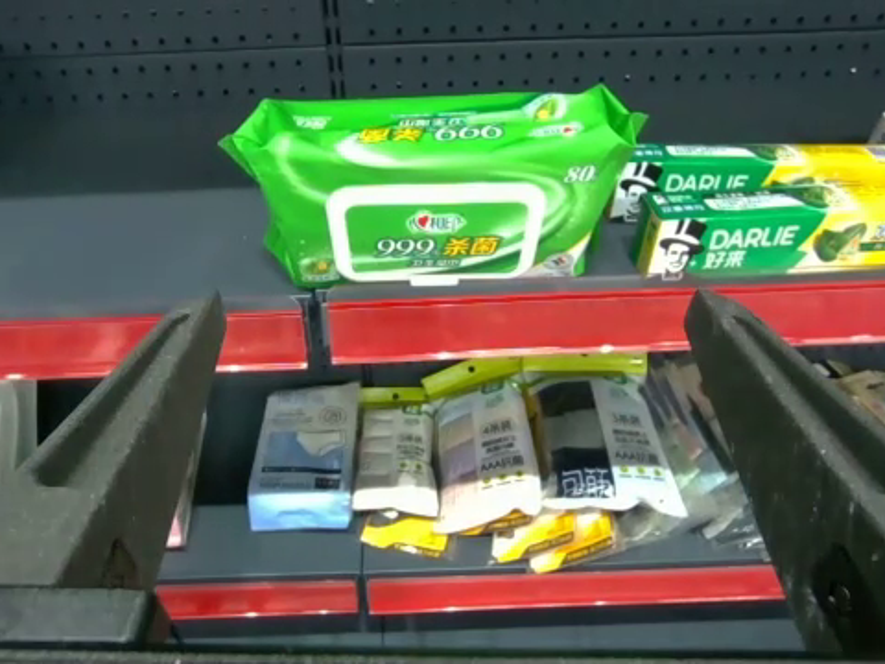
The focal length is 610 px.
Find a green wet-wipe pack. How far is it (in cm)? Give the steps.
Location: (434, 190)
Endpoints: (266, 195), (616, 181)
Apparent size = sqrt((616 - 266)^2 + (195 - 181)^2) = 350 px
Physical size: about 18.3 cm
Distance = focal length * physical size / apparent size = 610 * 18.3 / 350 = 31.9 cm
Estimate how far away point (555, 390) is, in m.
0.742
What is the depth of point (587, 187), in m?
0.316
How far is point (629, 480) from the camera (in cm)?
65.5
